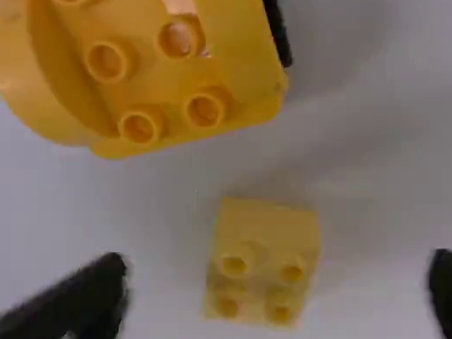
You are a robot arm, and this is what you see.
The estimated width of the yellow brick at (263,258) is 31 mm.
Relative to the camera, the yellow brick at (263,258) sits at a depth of 98 mm.
